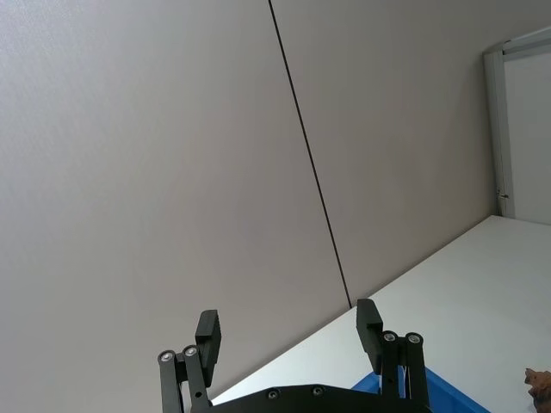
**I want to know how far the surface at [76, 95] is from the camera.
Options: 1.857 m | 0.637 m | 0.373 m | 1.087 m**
0.373 m

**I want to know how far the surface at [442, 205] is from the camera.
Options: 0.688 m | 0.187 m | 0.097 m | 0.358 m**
0.688 m

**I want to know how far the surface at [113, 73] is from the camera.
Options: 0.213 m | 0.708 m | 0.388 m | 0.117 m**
0.388 m

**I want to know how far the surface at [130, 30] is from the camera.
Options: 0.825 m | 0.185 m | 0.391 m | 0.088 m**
0.391 m

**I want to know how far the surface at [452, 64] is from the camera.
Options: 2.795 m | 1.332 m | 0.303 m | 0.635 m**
0.635 m

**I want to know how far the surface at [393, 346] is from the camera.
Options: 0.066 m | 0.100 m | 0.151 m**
0.151 m

